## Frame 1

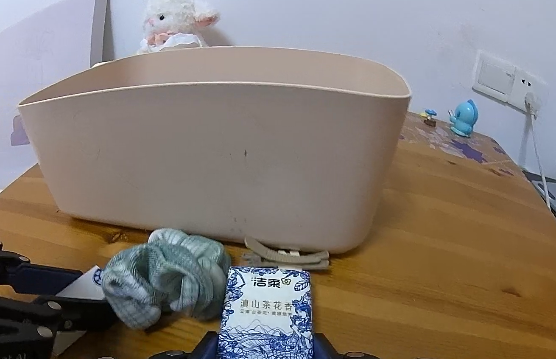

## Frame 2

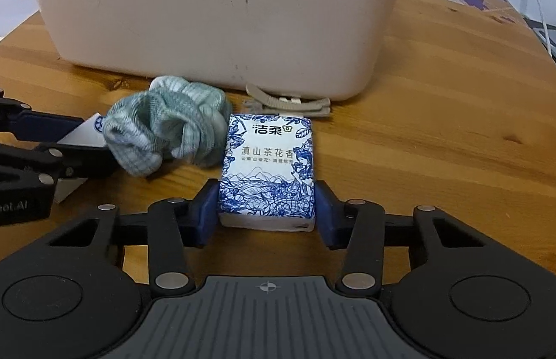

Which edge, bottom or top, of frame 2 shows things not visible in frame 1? bottom
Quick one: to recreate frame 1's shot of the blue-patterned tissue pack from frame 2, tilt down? no
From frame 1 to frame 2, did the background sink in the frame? no
